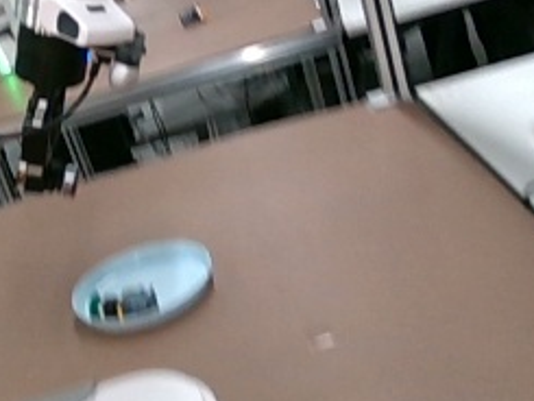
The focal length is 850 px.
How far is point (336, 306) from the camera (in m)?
0.918
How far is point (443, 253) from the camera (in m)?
0.956
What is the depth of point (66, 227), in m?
1.358
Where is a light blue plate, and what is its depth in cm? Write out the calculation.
Pixel: (175, 266)
Edges: (77, 317), (210, 258)
Span in pixels = sqrt((210 - 77)^2 + (317 - 258)^2) = 145 px
Actual span ≈ 18.4 cm
Distance = focal length * actual span / span in pixels = 850 * 18.4 / 145 = 107.9 cm
